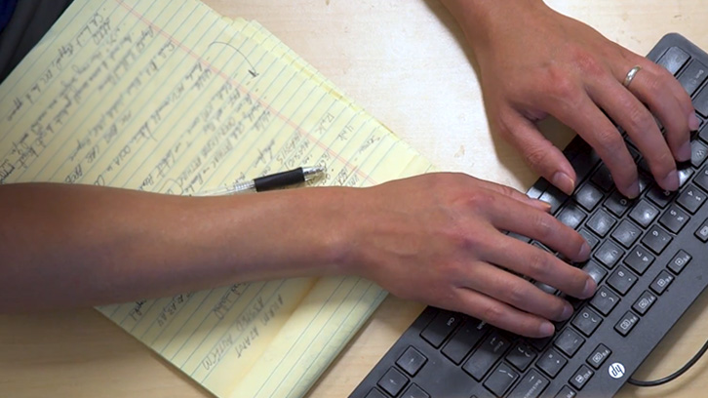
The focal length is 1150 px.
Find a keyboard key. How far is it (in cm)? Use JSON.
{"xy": [487, 355], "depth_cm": 77.4}
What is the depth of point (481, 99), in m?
0.833
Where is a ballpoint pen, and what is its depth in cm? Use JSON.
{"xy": [269, 181], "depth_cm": 81.3}
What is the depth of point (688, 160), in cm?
79.3
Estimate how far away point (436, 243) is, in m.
0.781
